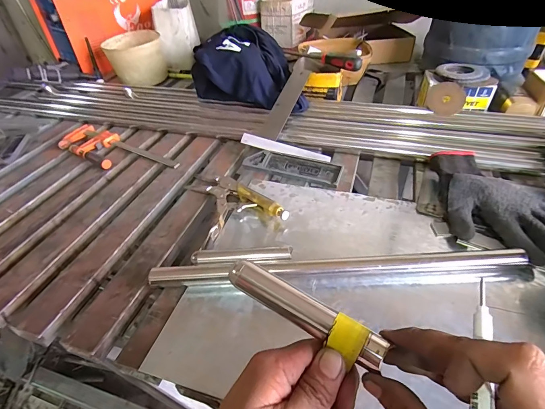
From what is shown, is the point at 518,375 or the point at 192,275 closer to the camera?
the point at 518,375

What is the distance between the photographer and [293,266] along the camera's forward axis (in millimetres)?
399

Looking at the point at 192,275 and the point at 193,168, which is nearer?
the point at 192,275

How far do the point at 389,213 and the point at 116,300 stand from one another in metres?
0.401

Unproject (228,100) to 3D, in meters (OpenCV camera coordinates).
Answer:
(-0.102, -0.243, 0.752)

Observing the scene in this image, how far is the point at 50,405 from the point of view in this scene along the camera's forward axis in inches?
43.67

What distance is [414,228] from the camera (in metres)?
0.468

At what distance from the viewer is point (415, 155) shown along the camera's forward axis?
1.989 feet

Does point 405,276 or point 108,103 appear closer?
point 405,276

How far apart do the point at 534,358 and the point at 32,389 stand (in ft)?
4.807

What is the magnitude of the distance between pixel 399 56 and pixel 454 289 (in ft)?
2.624

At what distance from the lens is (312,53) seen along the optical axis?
0.894 meters

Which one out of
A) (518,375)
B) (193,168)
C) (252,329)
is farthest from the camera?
(193,168)

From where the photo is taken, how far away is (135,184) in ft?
1.940

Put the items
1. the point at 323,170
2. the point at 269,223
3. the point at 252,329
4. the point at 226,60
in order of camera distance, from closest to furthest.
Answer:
the point at 252,329
the point at 269,223
the point at 323,170
the point at 226,60

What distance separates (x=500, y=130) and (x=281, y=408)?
65.5 centimetres

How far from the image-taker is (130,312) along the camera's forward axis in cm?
40.1

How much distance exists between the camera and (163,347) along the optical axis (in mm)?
352

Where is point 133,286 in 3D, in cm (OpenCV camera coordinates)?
(-18.2, 10.7, 41.9)

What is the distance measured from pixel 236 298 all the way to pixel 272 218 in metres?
0.147

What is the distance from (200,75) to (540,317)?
2.419 feet

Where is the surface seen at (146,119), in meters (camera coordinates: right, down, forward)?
(-0.304, -0.205, 0.778)

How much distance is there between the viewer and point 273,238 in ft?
1.538
